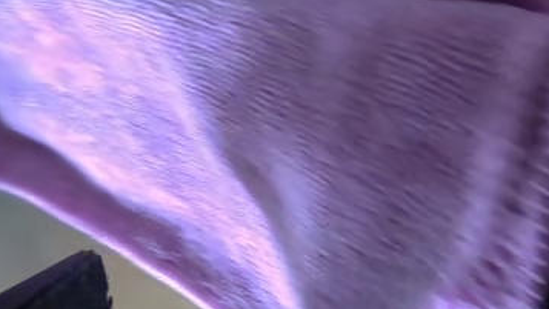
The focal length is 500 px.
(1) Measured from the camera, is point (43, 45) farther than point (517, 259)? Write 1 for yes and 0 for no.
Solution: 1
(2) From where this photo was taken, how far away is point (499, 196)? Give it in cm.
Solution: 8.3 centimeters
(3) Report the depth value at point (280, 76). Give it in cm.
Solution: 10.1 centimeters
